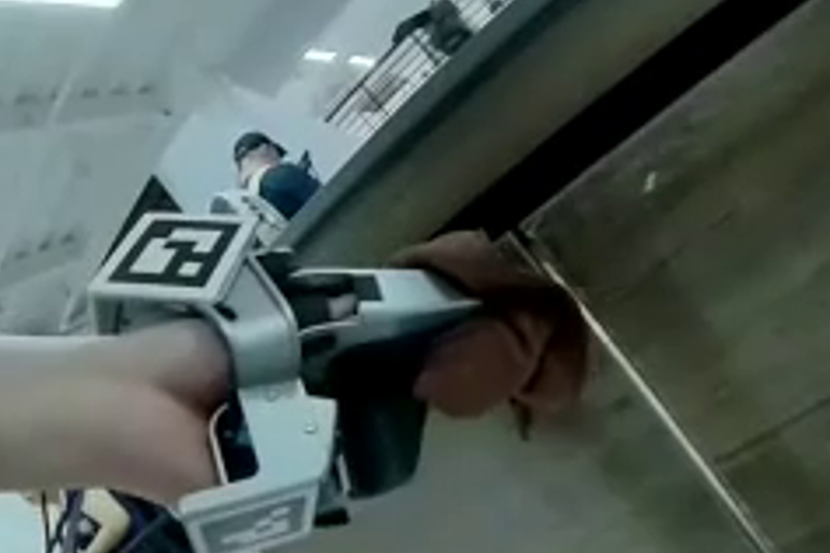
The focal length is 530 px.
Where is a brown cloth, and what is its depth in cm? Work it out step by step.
Location: (523, 358)
Endpoints: (479, 232), (508, 405)
Apparent span = √((508 − 479)² + (405 − 232)²) = 175 px
Actual span ≈ 8.9 cm
Depth = focal length × actual span / apparent span = 530 × 8.9 / 175 = 27.0 cm
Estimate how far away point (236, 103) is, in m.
3.214
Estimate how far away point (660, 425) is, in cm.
32.9
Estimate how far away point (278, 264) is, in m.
0.240
